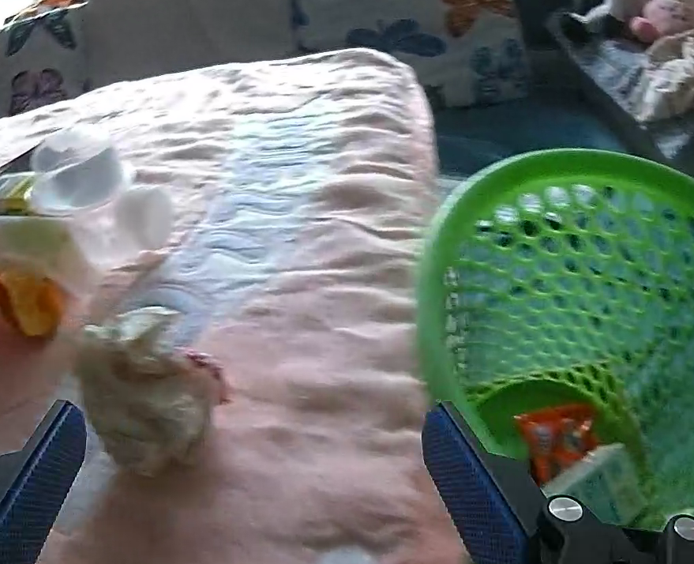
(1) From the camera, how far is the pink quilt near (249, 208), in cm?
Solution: 31.5
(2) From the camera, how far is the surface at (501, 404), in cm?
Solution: 43.0
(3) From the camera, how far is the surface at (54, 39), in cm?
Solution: 104.7
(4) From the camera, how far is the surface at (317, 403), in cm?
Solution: 20.0
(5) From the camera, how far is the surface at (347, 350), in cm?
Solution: 21.8
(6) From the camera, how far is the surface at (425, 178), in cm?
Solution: 33.4
